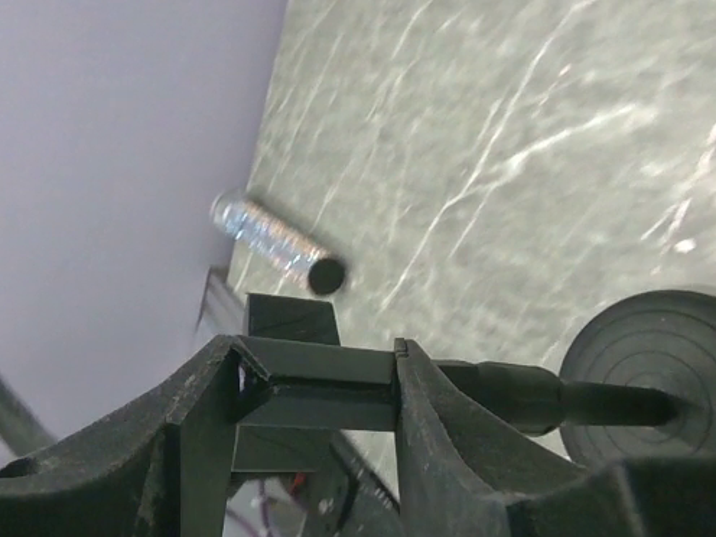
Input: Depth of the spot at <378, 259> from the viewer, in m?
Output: 0.510
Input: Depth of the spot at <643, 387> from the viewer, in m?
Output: 0.276
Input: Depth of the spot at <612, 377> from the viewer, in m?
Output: 0.305
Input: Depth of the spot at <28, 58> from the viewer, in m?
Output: 0.608
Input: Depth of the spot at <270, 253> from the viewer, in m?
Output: 0.597
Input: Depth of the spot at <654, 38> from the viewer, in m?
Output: 0.322
